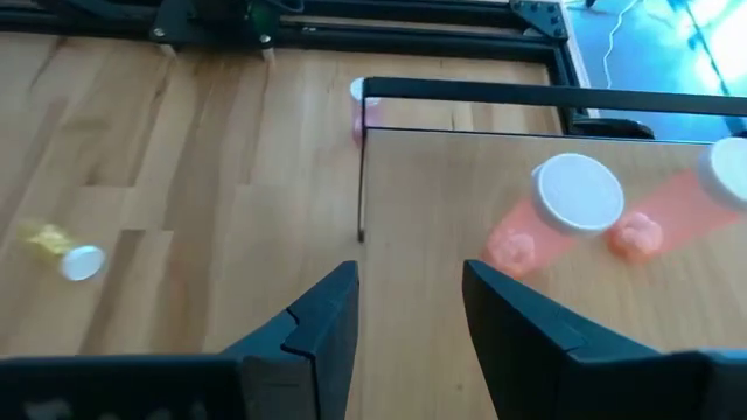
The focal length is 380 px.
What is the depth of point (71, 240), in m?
0.301
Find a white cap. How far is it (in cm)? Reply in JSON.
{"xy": [579, 197], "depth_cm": 11.2}
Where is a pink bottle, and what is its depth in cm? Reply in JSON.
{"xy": [696, 203], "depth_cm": 12.9}
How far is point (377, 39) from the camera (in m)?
0.407
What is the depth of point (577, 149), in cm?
19.6
